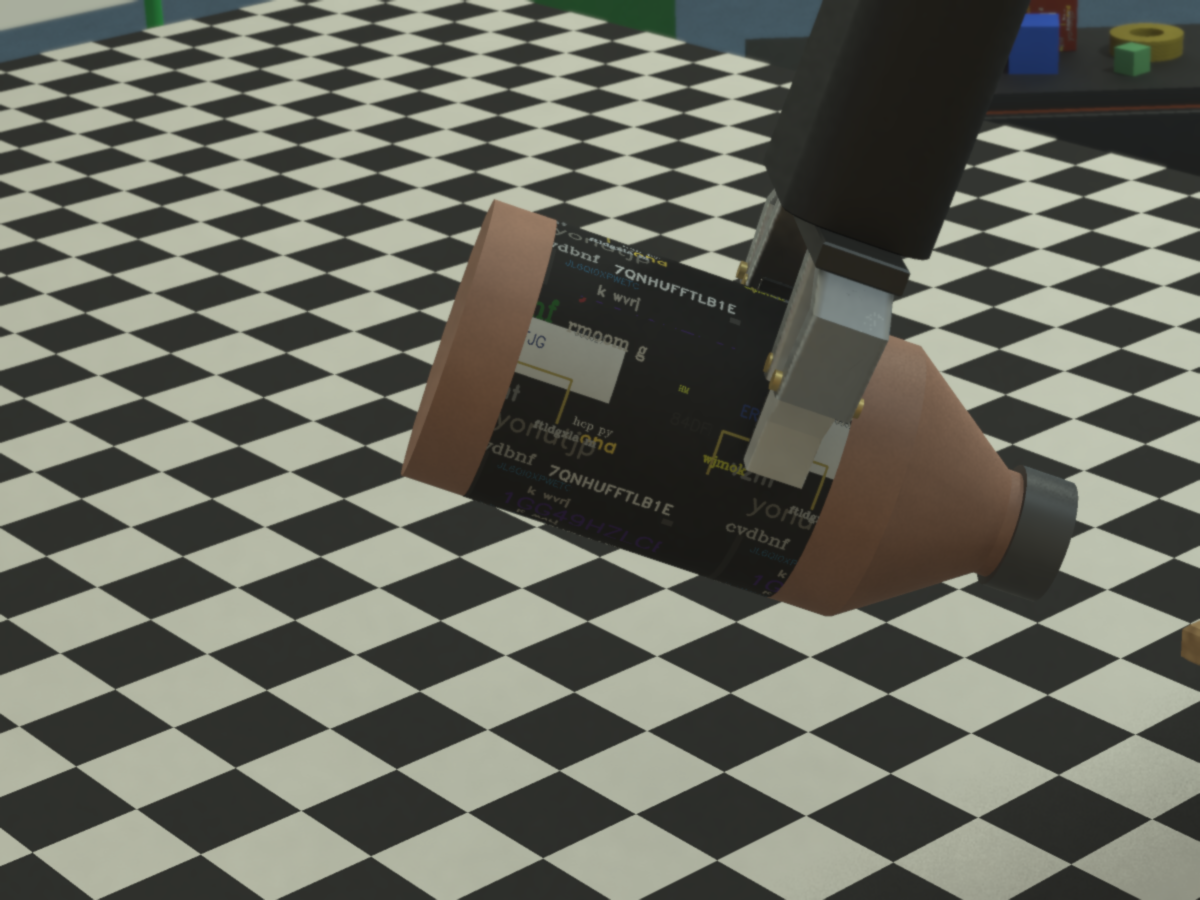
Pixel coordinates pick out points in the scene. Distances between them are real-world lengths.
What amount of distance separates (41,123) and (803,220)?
0.788m

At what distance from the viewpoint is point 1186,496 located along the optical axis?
87.7 cm

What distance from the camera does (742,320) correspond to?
62.6 centimetres

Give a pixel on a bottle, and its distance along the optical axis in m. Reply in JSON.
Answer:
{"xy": [666, 417], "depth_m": 0.614}

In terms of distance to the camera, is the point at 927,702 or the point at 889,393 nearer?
the point at 889,393

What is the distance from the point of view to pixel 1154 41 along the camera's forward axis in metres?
2.539

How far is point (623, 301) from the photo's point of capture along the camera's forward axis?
0.618 m

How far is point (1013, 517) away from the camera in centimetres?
64.4

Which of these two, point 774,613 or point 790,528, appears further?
point 774,613

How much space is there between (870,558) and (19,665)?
0.291m

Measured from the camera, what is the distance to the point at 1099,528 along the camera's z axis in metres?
0.858

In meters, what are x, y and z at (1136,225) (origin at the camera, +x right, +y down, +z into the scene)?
(0.218, -0.091, 1.120)

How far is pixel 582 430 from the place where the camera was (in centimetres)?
61.4

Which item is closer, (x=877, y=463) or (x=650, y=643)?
(x=877, y=463)

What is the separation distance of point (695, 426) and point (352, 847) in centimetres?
16.0

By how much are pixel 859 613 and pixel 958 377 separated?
0.619ft

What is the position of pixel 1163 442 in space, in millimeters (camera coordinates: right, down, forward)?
(187, -2, 917)

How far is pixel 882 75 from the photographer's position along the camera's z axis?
0.589 m
